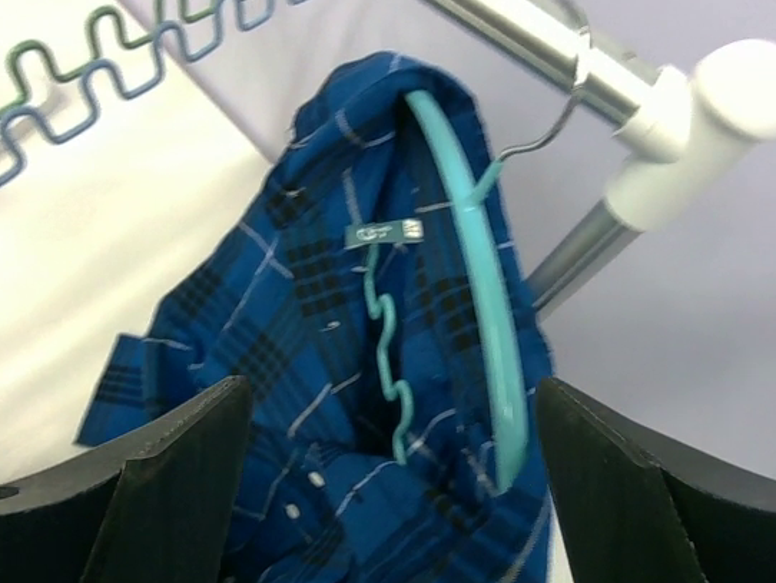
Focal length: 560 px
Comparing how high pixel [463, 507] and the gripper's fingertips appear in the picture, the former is lower.
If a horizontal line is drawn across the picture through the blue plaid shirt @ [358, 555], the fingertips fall above it.
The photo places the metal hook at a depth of 17cm.
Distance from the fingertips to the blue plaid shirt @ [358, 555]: 11cm.
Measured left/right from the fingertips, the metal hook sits 6cm right.
